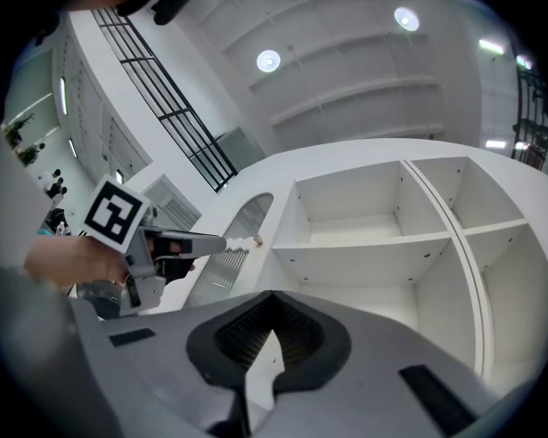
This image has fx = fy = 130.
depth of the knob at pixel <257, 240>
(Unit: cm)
Roughly 33.1 cm.
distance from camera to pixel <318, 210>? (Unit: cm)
Roughly 58.8 cm.
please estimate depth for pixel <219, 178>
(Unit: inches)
Roughly 92.1 in.
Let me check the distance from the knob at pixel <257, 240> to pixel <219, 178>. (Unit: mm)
Roughly 2369 mm.
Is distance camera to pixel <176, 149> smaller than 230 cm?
Yes.
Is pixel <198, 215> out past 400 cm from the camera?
No.
